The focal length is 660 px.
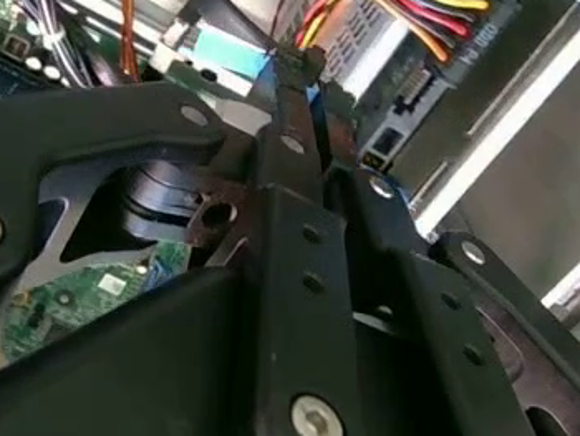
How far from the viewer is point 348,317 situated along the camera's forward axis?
3.24 inches

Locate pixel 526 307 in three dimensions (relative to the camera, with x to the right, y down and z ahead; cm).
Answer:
(3.8, 1.4, 11.2)

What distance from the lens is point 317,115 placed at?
0.146 metres

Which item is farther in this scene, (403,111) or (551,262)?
(551,262)

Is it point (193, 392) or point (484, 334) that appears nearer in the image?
point (193, 392)

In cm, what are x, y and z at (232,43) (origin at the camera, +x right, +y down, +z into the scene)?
(-1.3, -4.1, 15.1)

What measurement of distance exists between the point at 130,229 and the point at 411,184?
100mm

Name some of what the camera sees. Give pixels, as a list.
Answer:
- black disk wire [237, 17]

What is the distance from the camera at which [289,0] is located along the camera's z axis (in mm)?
290

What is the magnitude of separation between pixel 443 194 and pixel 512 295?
0.077 meters

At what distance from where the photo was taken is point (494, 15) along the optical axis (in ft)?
0.497

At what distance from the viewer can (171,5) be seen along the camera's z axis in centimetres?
30.6

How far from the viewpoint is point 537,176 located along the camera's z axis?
0.257 meters

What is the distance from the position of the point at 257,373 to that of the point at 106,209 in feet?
0.165

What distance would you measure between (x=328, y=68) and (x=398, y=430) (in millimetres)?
146

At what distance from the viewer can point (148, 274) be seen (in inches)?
14.39

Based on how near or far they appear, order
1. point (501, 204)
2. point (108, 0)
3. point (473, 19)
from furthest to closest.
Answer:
point (108, 0), point (501, 204), point (473, 19)

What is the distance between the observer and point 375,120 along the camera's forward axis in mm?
179
